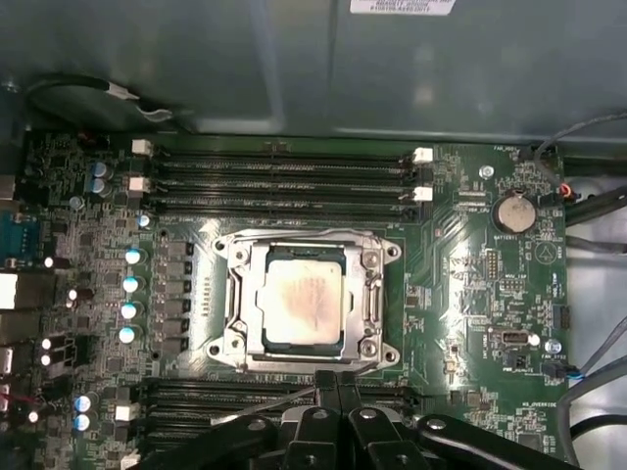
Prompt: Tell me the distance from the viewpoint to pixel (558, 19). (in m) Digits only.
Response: 0.115

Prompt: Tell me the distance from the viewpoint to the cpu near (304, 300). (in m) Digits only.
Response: 0.202

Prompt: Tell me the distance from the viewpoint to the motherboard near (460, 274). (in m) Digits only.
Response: 0.211

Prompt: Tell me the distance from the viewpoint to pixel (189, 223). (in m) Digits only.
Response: 0.214

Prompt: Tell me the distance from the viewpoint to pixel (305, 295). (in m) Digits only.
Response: 0.202

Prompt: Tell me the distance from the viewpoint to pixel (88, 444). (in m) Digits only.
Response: 0.204

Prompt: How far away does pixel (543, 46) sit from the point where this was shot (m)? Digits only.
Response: 0.129

